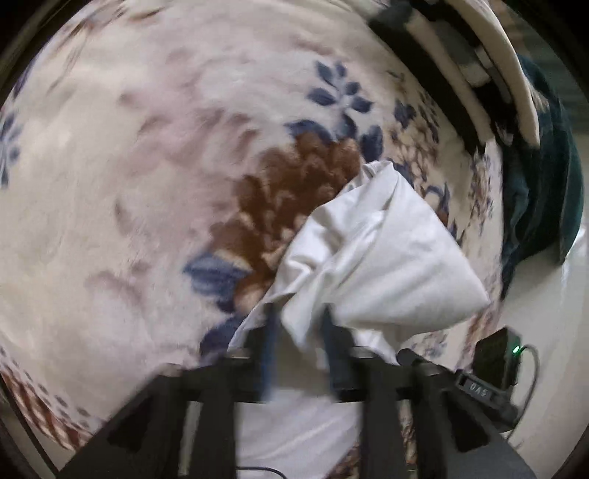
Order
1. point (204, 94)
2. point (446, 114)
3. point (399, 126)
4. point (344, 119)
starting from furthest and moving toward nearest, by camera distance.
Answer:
point (446, 114) → point (399, 126) → point (344, 119) → point (204, 94)

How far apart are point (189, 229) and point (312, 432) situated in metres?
0.21

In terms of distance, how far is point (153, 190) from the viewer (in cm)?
10.8

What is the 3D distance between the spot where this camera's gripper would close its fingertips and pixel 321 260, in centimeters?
3.3

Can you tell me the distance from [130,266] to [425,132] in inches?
13.35

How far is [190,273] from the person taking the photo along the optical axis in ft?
0.41

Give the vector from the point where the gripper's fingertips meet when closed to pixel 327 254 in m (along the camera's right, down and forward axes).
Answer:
(0.021, -0.031, 0.010)

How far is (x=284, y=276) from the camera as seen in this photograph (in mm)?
141

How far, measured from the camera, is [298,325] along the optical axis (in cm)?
12.0

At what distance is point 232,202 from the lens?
13.4 cm

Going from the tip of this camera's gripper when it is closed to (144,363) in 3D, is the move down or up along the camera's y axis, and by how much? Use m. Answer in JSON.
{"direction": "down", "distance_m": 0.040}

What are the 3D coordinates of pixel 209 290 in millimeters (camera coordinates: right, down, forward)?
(-54, 26, 132)

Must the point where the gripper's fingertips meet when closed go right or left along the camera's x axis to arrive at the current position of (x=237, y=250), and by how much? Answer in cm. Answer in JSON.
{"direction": "left", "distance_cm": 3.6}

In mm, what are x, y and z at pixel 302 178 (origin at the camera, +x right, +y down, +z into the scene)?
(5, -50, 156)

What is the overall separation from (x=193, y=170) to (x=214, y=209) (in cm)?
2.8

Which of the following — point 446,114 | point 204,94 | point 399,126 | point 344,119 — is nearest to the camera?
point 204,94

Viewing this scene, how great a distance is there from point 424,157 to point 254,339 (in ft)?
0.90

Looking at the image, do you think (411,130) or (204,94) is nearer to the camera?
(204,94)

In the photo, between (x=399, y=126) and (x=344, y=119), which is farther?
(x=399, y=126)

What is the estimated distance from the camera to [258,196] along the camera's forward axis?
142 millimetres

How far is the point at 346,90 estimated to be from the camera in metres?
0.17

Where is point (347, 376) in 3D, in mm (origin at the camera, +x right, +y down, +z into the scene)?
(18, 45, 68)

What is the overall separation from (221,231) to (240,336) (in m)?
0.07

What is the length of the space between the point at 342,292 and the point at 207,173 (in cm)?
10.8

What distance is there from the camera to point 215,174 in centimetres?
12.7

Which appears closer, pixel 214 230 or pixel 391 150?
pixel 214 230

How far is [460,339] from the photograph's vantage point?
1.127 feet
